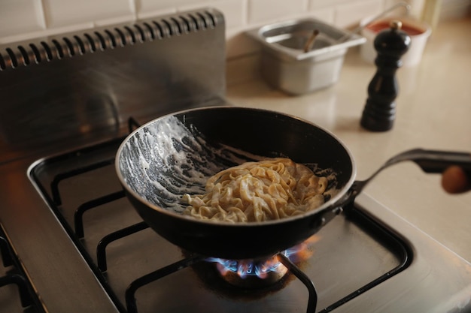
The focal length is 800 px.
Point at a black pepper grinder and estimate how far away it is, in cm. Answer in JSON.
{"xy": [385, 79], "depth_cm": 118.8}
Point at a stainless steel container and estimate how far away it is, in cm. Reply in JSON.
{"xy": [299, 61], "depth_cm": 126.1}
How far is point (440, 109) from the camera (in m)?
1.289
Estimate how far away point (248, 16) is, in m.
1.307
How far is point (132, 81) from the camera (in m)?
1.138
